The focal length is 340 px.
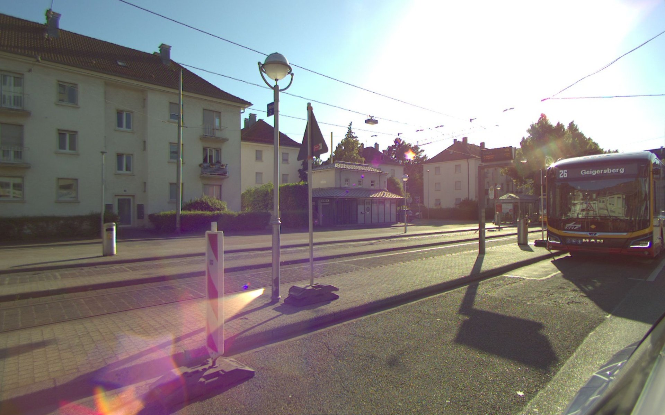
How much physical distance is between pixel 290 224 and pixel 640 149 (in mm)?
21535

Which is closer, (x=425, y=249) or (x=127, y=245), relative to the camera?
(x=425, y=249)

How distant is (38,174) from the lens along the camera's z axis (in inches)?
801

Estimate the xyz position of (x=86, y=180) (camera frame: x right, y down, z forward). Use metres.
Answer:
(-15.37, -1.40, 21.87)

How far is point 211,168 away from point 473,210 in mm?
38755

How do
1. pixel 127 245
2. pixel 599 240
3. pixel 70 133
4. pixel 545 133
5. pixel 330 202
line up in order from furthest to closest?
pixel 545 133 > pixel 330 202 > pixel 70 133 > pixel 127 245 > pixel 599 240

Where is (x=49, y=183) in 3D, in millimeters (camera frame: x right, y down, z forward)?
(-16734, -1175, 20668)

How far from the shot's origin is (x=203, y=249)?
1259cm

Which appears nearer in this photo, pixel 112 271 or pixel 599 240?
pixel 112 271

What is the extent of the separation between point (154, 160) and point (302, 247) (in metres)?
16.0

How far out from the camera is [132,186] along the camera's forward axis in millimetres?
24163

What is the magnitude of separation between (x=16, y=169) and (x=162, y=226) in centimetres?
836

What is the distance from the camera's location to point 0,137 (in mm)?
19408

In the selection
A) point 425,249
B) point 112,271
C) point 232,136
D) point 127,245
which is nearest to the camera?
point 112,271

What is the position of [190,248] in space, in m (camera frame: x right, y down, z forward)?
(-5.24, 1.65, 13.09)

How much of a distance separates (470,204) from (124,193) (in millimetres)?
44573

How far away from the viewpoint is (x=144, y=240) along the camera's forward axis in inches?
690

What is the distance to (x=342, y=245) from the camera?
14774mm

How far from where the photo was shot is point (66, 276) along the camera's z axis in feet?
24.9

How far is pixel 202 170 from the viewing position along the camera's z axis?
26563 mm

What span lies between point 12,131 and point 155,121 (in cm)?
773

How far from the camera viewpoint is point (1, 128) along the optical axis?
764 inches

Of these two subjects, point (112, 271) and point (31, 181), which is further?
point (31, 181)
